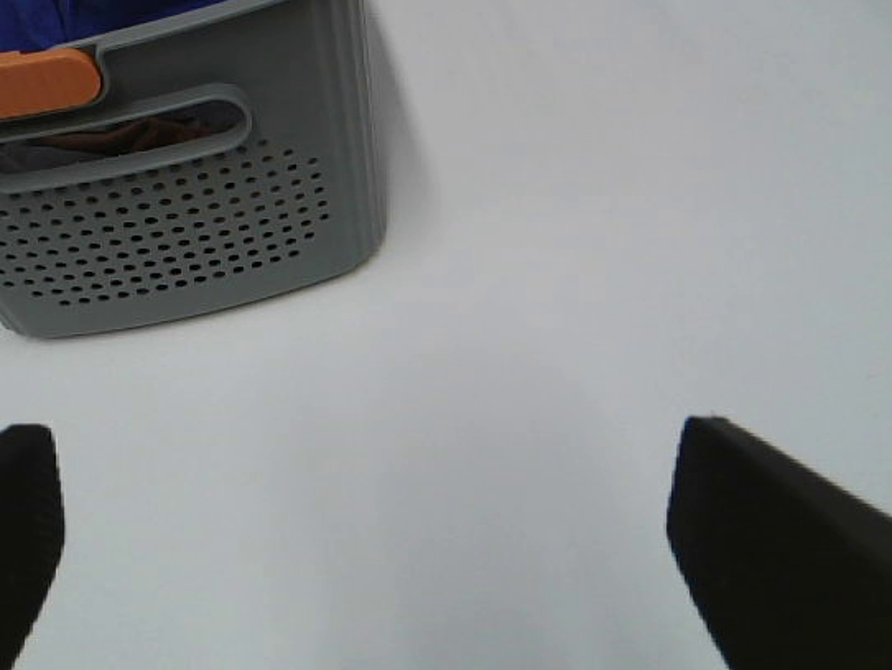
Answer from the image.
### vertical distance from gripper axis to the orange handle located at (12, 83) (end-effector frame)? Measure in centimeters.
Up: 3 centimeters

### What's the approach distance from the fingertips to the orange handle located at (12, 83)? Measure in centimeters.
Around 21 centimeters

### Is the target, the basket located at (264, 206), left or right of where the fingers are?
Left

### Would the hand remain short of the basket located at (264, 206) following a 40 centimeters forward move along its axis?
No

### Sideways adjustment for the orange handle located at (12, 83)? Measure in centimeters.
Left: 13 centimeters

